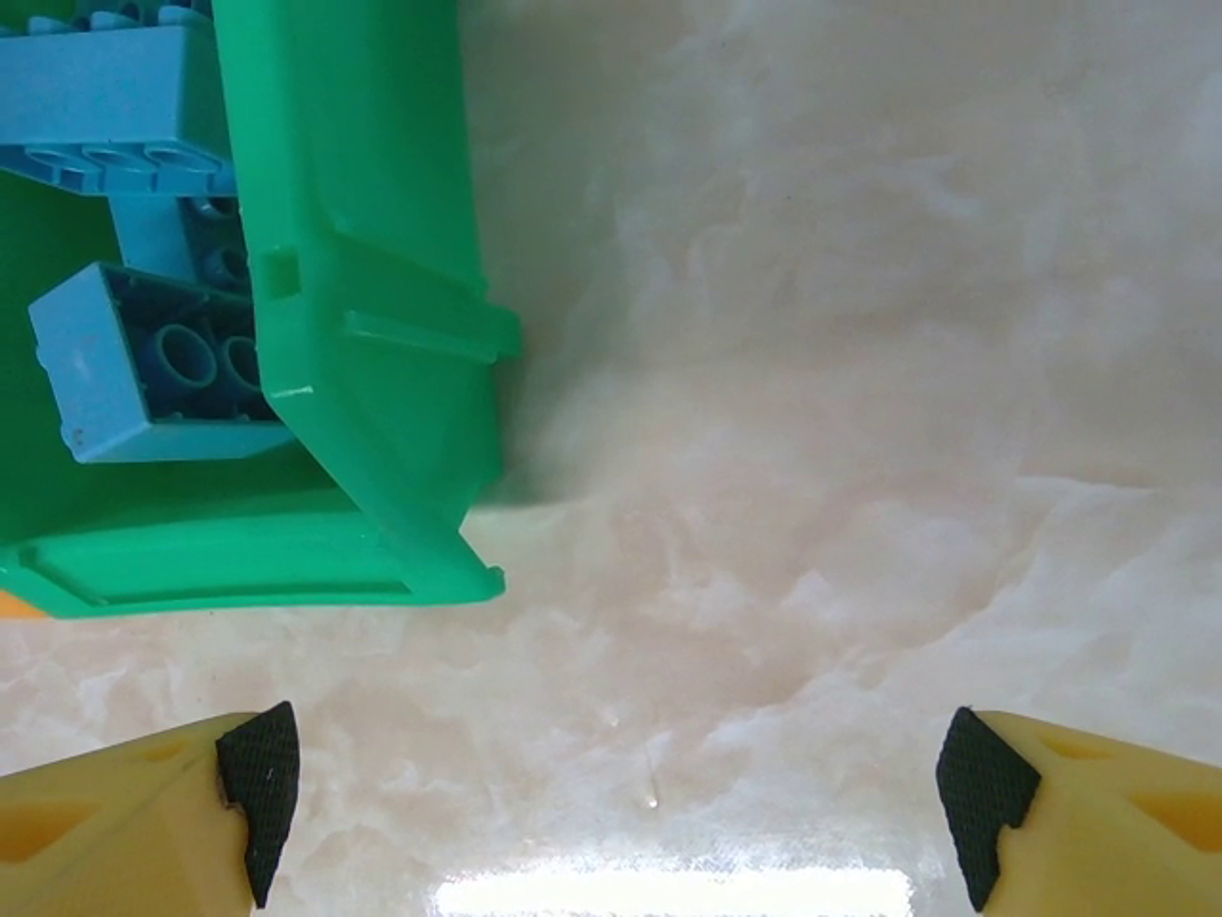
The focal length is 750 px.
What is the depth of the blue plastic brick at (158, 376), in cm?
13.7
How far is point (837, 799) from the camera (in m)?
0.16
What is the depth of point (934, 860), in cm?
15.3
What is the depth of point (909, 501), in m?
0.15
